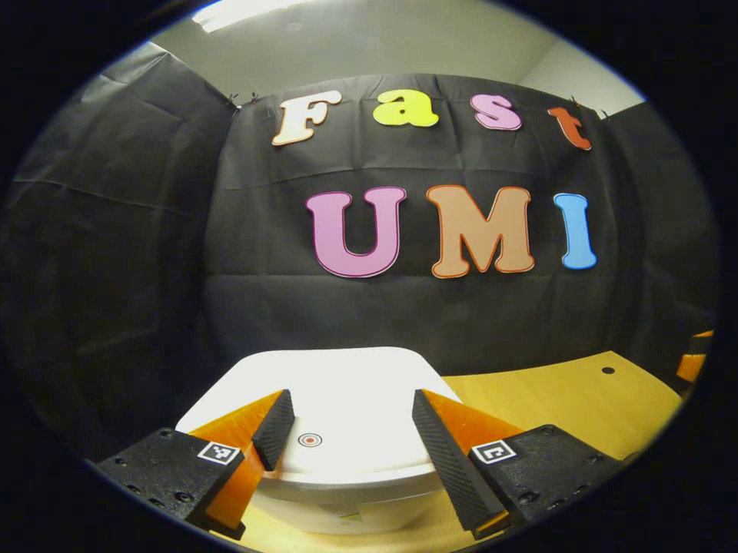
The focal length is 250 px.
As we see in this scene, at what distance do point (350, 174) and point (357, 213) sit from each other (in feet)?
0.50

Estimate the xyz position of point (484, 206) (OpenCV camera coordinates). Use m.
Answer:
(0.357, -0.241, 0.660)

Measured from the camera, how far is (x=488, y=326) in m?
0.69

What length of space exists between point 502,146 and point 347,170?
1.771 feet

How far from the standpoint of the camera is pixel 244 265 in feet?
2.52

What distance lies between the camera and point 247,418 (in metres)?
0.10

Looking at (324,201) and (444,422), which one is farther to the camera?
(324,201)

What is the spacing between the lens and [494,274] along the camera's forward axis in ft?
2.21

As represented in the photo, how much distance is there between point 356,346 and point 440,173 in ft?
2.22

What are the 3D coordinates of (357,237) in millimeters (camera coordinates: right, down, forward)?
(-35, -134, 730)

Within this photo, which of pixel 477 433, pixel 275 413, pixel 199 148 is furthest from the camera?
pixel 199 148

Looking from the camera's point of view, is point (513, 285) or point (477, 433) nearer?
point (477, 433)

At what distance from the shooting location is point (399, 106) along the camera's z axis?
67.0 cm

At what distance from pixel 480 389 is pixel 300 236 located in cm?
74.1

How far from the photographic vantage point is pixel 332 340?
76.7cm

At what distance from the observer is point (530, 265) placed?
0.65 m

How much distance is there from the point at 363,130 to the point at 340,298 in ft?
2.16

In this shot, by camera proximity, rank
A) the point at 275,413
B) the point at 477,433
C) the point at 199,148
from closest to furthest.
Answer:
the point at 477,433
the point at 275,413
the point at 199,148

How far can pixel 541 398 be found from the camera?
0.42 meters

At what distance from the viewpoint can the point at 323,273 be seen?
0.75m

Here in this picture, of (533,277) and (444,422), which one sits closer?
(444,422)

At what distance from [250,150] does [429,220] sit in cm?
74.4

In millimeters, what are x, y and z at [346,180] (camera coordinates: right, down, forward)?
(-69, -346, 718)
